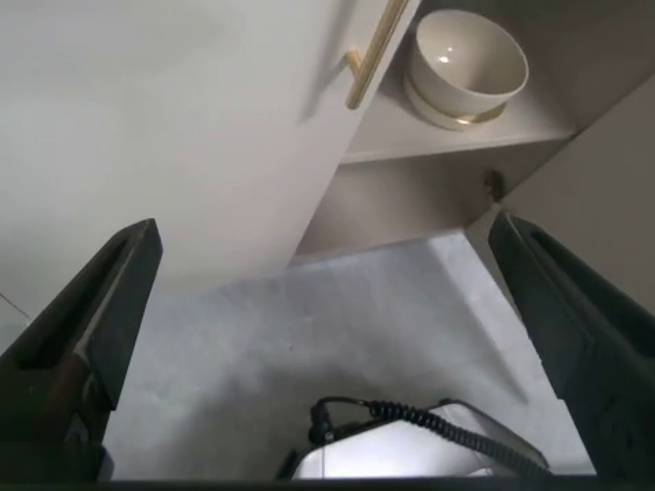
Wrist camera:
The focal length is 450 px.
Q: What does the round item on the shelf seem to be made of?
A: Glazed ceramic
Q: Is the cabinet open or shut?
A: Open
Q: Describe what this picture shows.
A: Two dark gripper fingers frame a view of a pale cabinet with its door open and a cream bowl on its shelf, above a grey floor where a white and black device with a coiled black cord is partly visible.
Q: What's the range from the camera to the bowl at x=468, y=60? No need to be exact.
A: 626mm
